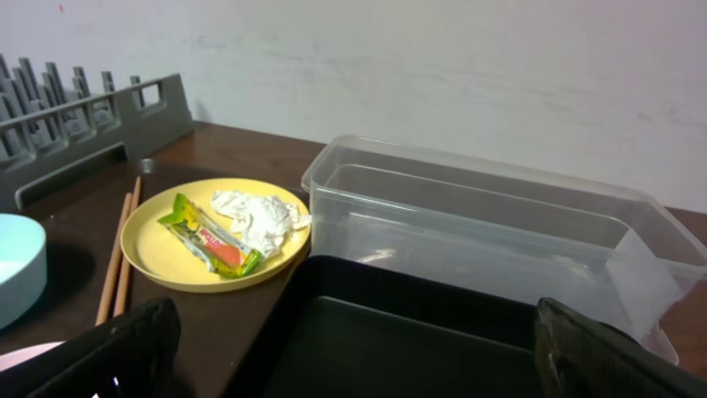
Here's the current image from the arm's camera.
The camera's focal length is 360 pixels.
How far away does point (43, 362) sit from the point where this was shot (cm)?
6.1
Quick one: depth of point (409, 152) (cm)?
38.9
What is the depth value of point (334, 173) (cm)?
37.8
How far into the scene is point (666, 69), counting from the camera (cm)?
46.4
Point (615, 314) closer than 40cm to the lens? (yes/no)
Yes.
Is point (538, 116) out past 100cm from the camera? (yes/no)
No.
